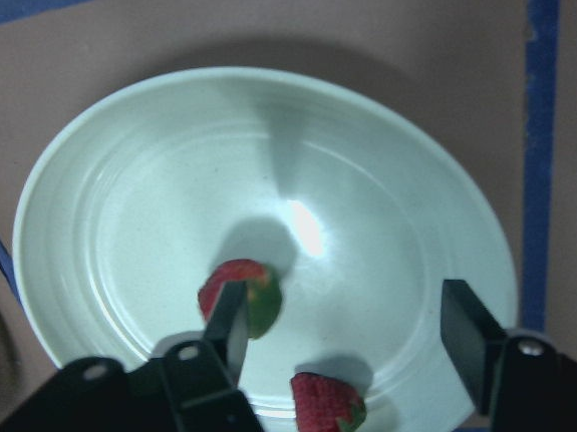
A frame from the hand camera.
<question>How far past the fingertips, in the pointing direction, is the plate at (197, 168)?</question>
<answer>Approx. 3.0 centimetres</answer>
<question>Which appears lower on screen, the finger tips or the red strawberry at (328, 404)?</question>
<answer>The red strawberry at (328, 404)</answer>
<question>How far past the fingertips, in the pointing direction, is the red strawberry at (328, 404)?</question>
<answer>Approx. 3.5 centimetres</answer>
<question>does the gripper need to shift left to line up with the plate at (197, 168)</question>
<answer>Yes</answer>
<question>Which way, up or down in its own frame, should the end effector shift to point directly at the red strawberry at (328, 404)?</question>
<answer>Down</answer>
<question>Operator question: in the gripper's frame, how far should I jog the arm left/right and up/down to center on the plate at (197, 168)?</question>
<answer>Left: 5.6 centimetres, up: 4.1 centimetres</answer>
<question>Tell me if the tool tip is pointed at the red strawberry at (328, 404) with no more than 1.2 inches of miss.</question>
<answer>No</answer>
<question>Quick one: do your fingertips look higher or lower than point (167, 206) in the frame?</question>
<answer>Lower</answer>
